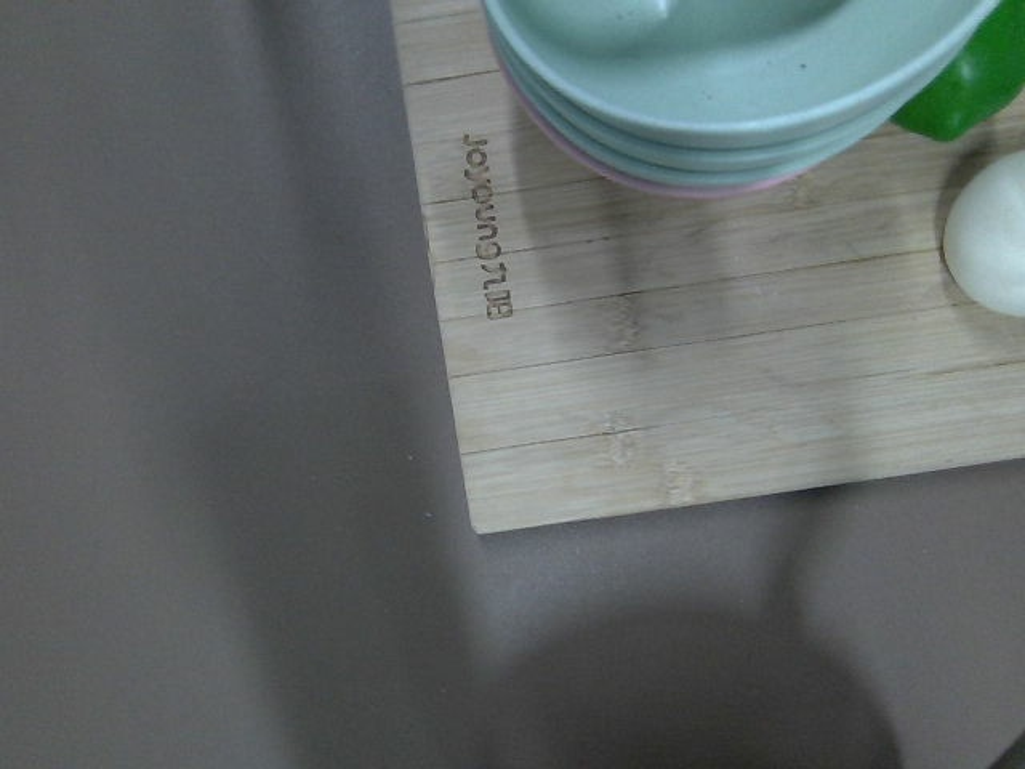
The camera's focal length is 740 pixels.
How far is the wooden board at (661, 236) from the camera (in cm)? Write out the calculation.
True span ~ 20.1 cm
Opposite edges: (433, 267), (952, 197)
Span in the image = sqrt((952 - 433)**2 + (267 - 197)**2) = 524 px
Depth = focal length * true span / span in the image = 740 * 20.1 / 524 = 28.4 cm
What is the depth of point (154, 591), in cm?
31.9
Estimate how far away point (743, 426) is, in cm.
29.1
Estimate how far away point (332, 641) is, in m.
0.32
